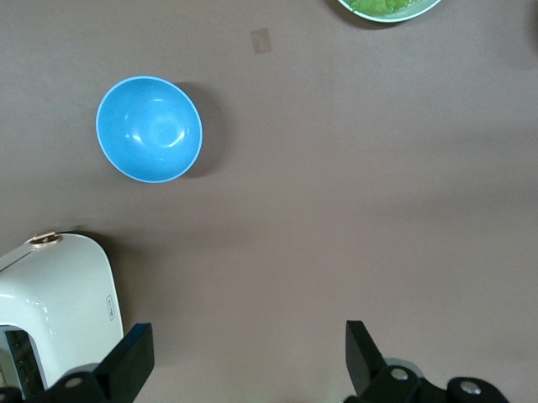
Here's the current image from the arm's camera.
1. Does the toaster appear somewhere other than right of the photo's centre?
Yes
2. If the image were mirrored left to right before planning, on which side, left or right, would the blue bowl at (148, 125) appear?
Right
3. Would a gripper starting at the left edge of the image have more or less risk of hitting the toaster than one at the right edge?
More
